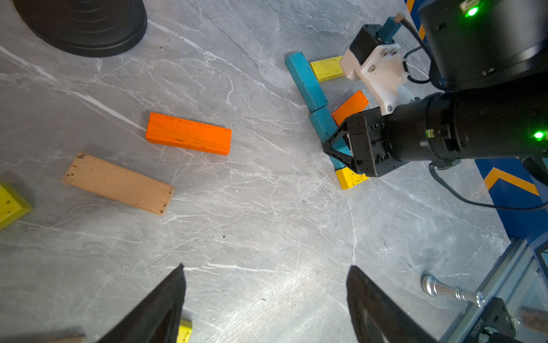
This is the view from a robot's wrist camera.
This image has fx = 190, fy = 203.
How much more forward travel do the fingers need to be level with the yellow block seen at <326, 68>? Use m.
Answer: 0.29
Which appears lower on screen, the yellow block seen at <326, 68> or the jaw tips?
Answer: the jaw tips
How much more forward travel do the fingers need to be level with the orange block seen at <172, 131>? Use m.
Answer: 0.14
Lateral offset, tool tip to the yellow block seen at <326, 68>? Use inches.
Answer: right 4
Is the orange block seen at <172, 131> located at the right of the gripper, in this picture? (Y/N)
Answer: N
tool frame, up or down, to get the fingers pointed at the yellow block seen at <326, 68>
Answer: up
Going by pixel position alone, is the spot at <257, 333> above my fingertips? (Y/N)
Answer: N
